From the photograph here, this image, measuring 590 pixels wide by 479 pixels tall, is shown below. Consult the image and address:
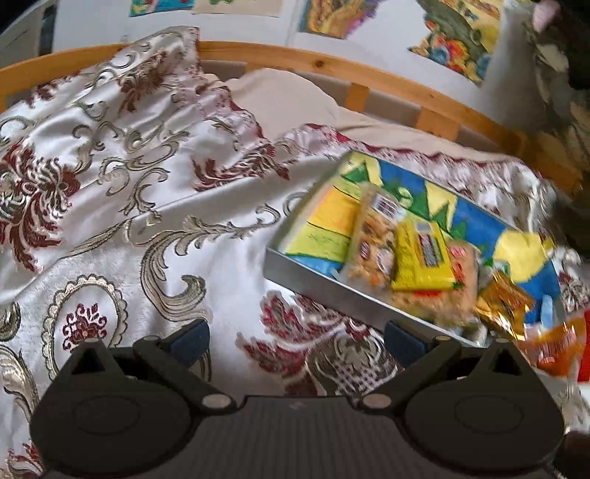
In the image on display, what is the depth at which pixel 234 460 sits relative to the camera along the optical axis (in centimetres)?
4.0

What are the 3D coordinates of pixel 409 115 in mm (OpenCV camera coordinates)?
(287, -359, 591)

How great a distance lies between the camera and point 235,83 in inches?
19.45

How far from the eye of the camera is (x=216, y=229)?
26.0cm

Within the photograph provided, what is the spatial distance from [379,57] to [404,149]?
0.974 feet

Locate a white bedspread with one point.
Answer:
(147, 206)

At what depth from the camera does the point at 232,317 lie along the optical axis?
0.198 metres

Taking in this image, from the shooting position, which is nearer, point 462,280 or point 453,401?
point 453,401

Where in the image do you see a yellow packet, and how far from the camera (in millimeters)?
[420,258], 225 millimeters

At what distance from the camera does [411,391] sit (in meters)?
0.062

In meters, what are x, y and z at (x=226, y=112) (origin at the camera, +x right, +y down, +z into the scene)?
(-0.131, -0.263, 0.438)

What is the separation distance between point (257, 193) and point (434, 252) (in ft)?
0.651

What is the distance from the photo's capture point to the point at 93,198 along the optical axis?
0.751 feet

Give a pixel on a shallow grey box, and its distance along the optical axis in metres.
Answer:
(353, 300), 0.203 metres

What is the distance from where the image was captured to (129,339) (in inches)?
5.79

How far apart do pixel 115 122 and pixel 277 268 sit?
1.171 ft

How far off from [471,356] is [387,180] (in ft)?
1.088

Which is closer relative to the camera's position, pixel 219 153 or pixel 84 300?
pixel 84 300

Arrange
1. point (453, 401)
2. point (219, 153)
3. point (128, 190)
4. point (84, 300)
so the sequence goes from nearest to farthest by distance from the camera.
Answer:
point (453, 401) < point (84, 300) < point (128, 190) < point (219, 153)

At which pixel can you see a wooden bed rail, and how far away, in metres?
(387,79), 0.538 metres

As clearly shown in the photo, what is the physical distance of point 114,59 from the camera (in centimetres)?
31.1
